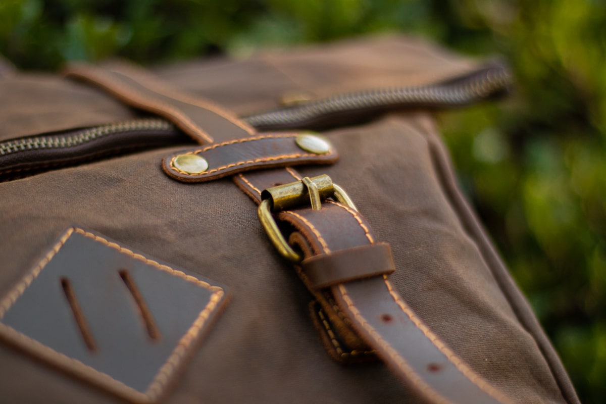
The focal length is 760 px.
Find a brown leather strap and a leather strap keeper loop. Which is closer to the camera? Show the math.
Brown leather strap: pixel (246, 157), depth ≈ 28.0 cm
Leather strap keeper loop: pixel (348, 264), depth ≈ 24.6 cm
Depths: 24.6 < 28.0
Closer to the camera: leather strap keeper loop
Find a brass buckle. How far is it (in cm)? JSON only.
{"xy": [293, 200], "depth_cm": 26.7}
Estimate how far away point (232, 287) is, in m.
0.247
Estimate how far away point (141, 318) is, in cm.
23.1
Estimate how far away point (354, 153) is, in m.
0.303
